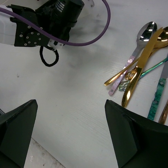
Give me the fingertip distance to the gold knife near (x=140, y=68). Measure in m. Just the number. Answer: 0.255
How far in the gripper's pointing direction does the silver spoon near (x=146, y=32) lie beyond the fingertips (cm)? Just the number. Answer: 23.8
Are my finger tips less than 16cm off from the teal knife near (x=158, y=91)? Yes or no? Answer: no
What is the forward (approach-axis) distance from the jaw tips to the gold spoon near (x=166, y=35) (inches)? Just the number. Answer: 8.3
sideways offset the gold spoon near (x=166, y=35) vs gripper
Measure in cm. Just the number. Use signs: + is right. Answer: 22.2
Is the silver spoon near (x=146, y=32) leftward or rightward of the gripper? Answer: right
